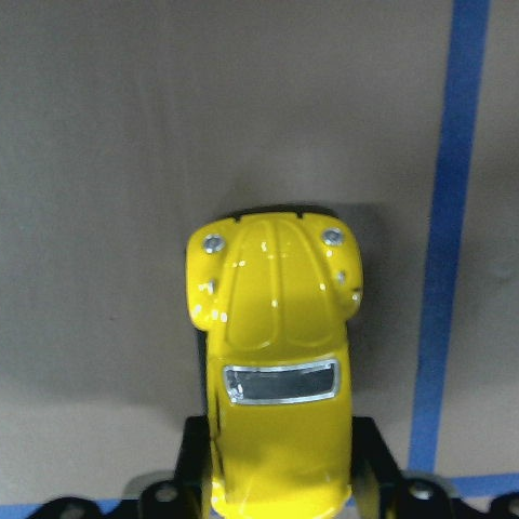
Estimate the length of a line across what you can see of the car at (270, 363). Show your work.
Real size ≈ 3.9 cm
Endpoints: (205, 363), (350, 363)
Apparent size = 350 − 205 = 145 px
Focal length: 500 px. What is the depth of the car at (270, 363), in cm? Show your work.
Distance = focal length × real size / apparent size = 500 × 3.9 / 145 = 13.4 cm
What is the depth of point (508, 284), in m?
0.159
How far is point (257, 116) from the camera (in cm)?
13.8
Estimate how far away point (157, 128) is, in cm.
13.7
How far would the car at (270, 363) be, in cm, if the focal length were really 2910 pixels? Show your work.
Distance = focal length × real size / apparent size = 2910 × 3.9 / 145 = 78.3 cm
